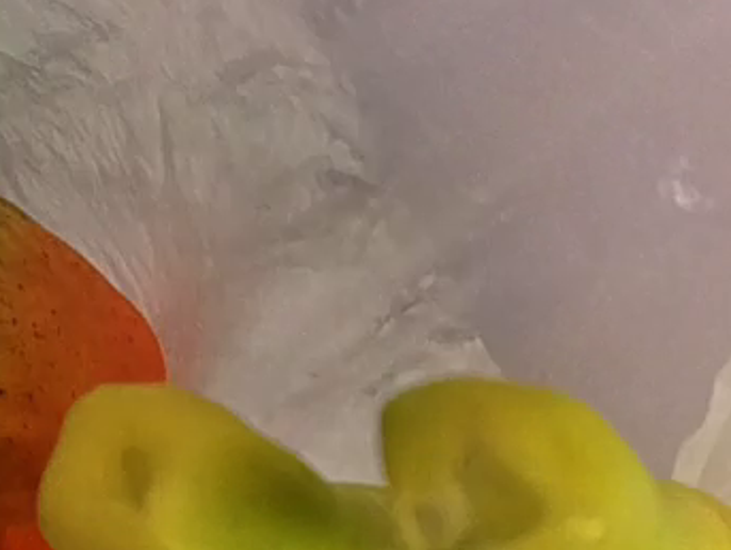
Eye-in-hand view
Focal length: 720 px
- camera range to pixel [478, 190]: 50 cm.
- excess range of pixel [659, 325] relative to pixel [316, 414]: 11 cm.
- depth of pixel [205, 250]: 35 cm.
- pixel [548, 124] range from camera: 47 cm.
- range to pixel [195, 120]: 38 cm.
